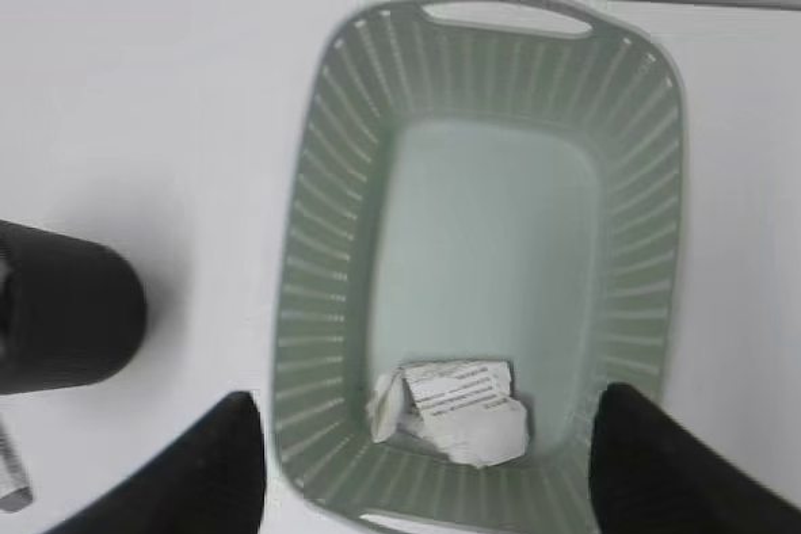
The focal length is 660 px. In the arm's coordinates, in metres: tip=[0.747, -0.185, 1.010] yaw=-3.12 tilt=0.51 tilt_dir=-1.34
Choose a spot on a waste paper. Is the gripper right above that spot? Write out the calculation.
Waste paper: at (453, 411)
Where the gripper would land: (471, 382)
Error right in the image ≈ -0.009 m
Error up in the image ≈ -0.014 m
Image right, in the arm's axes = (cos(yaw), sin(yaw)) = (cos(-3.12), sin(-3.12)) = (-1.000, -0.022)
Image up, in the arm's axes = (-sin(yaw), cos(yaw)) = (0.022, -1.000)
Move = error right × image right + error up × image up = -0.009 × (-1.000, -0.022) + (-0.014) × (0.022, -1.000) = (0.009, 0.014) m
New position = tip + move = (0.747, -0.185) + (0.009, 0.014) = (0.756, -0.171) m
Length of the move = √(0.009² + 0.014²) = 0.017 m
Lined up (within 0.02 m)? 0.017 < 0.02, so yes
